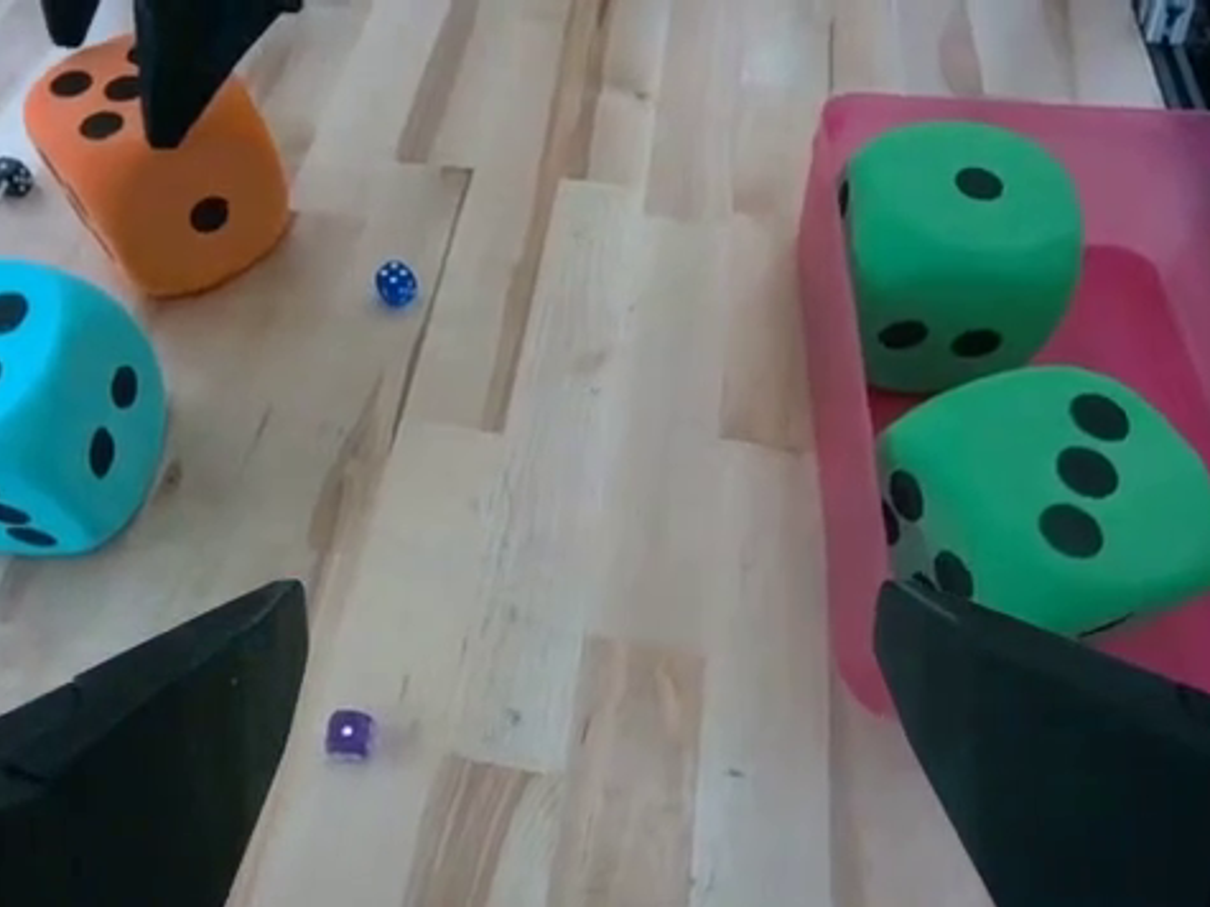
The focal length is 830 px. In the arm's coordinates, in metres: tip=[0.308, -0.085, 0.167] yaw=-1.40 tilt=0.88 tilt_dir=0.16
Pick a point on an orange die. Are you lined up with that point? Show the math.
Orange die: at (184, 207)
Going straight down, the gripper lands at: (548, 811)
Error right in the picture ≈ -0.147 m
Error up in the picture ≈ 0.223 m
Picture right, in the arm's axes = (cos(yaw), sin(yaw)) = (cos(-1.40), sin(-1.40)) = (0.170, -0.985)
Picture up, in the arm's axes = (-sin(yaw), cos(yaw)) = (0.985, 0.170)
Move = error right * picture right + error up * picture up = -0.147 * (0.170, -0.985) + 0.223 * (0.985, 0.170) = (0.195, 0.183) m
New position = tip + move = (0.308, -0.085) + (0.195, 0.183) = (0.503, 0.098) m
Distance to move = sqrt(0.195^2 + 0.183^2) = 0.267 m
Lined up (within 0.02 m)? 0.267 >= 0.02, so no
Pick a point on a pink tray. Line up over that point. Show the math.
Pink tray: at (1203, 309)
Going straight down, the gripper lands at: (548, 811)
Error right in the picture ≈ 0.292 m
Error up in the picture ≈ 0.202 m
Picture right, in the arm's axes = (cos(yaw), sin(yaw)) = (cos(-1.40), sin(-1.40)) = (0.170, -0.985)
Picture up, in the arm's axes = (-sin(yaw), cos(yaw)) = (0.985, 0.170)
Move = error right * picture right + error up * picture up = 0.292 * (0.170, -0.985) + 0.202 * (0.985, 0.170) = (0.249, -0.253) m
New position = tip + move = (0.308, -0.085) + (0.249, -0.253) = (0.557, -0.338) m
Distance to move = sqrt(0.249^2 + (-0.253)^2) = 0.355 m
Already lined up (within 0.02 m)? 0.355 >= 0.02, so no
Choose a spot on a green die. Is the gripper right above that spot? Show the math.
Green die: at (1055, 513)
Going straight down, the gripper lands at: (548, 811)
Error right in the picture ≈ 0.140 m
Error up in the picture ≈ 0.065 m
Picture right, in the arm's axes = (cos(yaw), sin(yaw)) = (cos(-1.40), sin(-1.40)) = (0.170, -0.985)
Picture up, in the arm's axes = (-sin(yaw), cos(yaw)) = (0.985, 0.170)
Move = error right * picture right + error up * picture up = 0.140 * (0.170, -0.985) + 0.065 * (0.985, 0.170) = (0.088, -0.127) m
New position = tip + move = (0.308, -0.085) + (0.088, -0.127) = (0.396, -0.212) m
Distance to move = sqrt(0.088^2 + (-0.127)^2) = 0.155 m
Lined up (within 0.02 m)? 0.155 >= 0.02, so no
